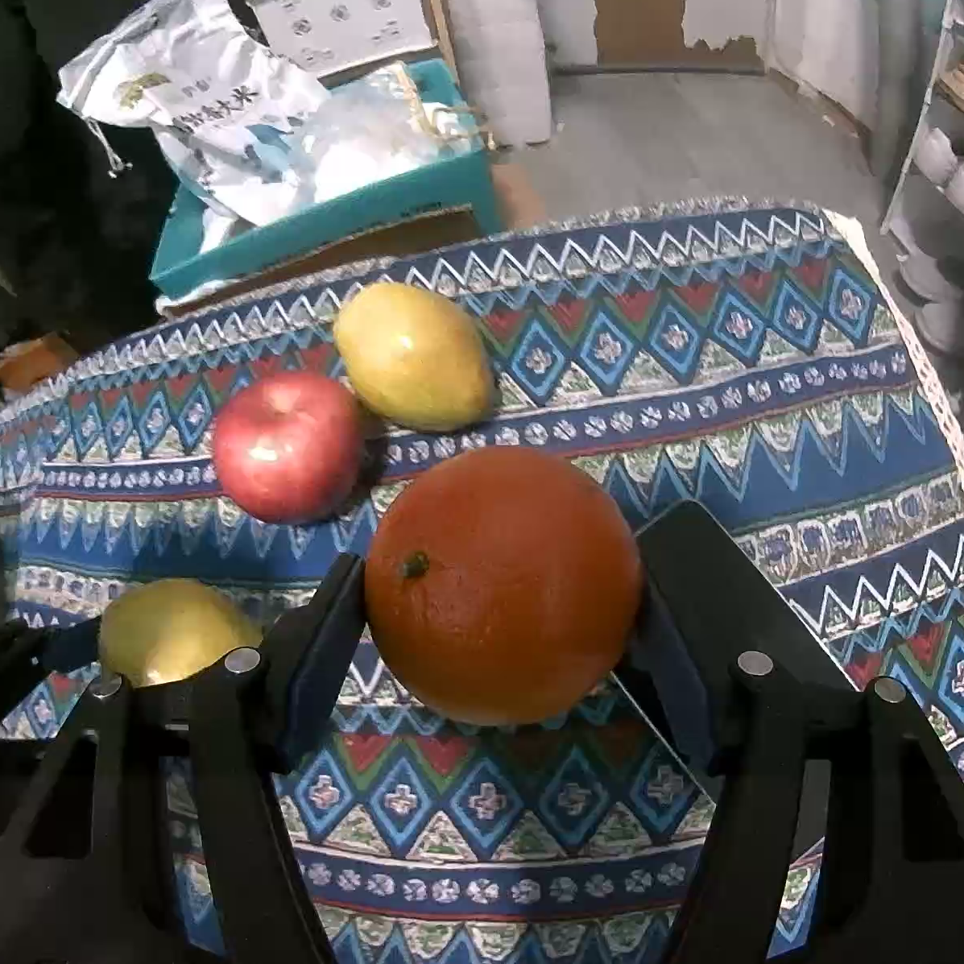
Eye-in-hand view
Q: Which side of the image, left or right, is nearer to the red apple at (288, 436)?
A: left
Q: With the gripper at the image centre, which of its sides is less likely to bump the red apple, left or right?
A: right
